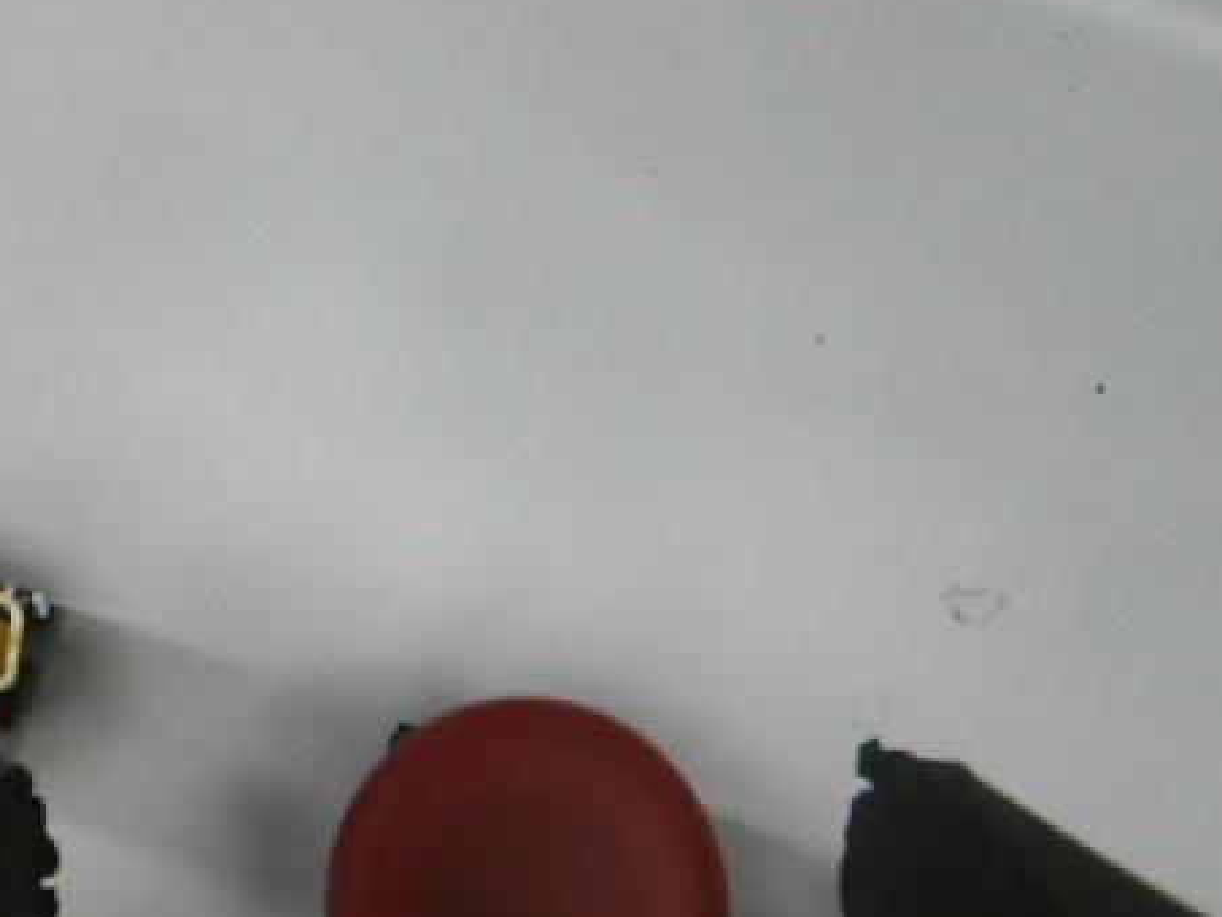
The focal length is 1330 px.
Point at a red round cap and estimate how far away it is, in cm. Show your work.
Location: (530, 904)
Opposite edges: (330, 908), (726, 908)
Span in the image = 726 - 330 = 396 px
Real span ~ 3.8 cm
Distance = focal length * real span / span in the image = 1330 * 3.8 / 396 = 12.8 cm
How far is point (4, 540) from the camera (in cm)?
20.7
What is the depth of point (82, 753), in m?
0.201
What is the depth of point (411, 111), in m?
0.220
